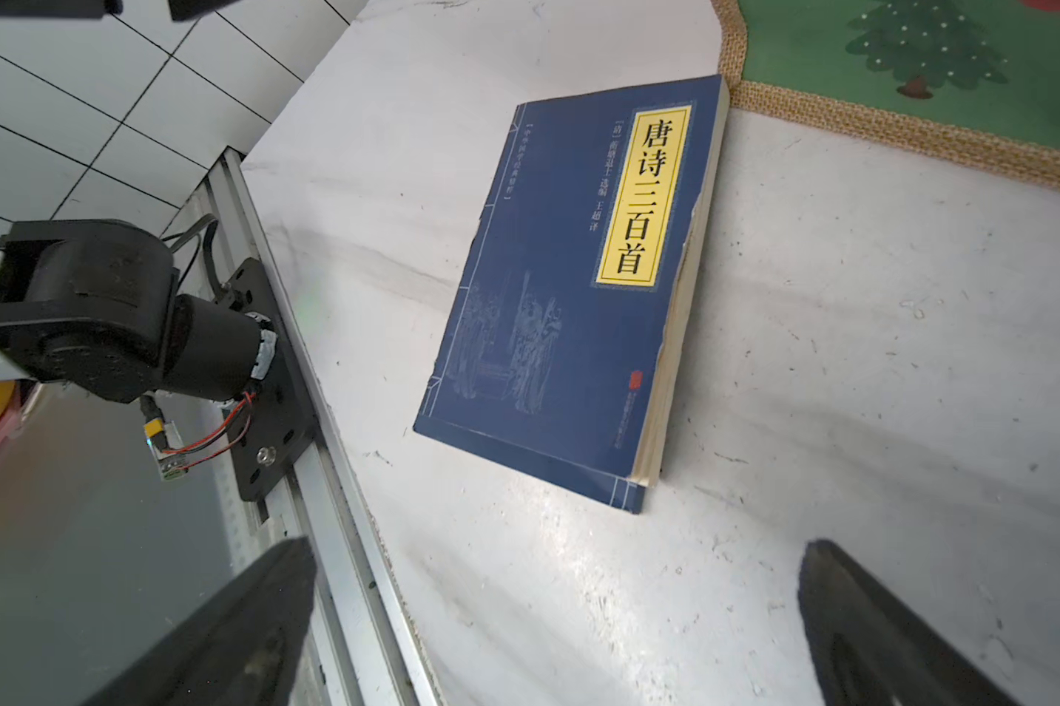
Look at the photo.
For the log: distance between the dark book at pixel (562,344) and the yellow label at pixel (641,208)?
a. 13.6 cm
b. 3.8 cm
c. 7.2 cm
c. 7.2 cm
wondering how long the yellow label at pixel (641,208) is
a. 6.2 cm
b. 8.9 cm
b. 8.9 cm
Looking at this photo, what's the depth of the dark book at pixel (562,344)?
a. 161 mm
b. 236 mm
b. 236 mm
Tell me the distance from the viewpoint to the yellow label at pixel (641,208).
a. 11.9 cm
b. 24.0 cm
b. 24.0 cm
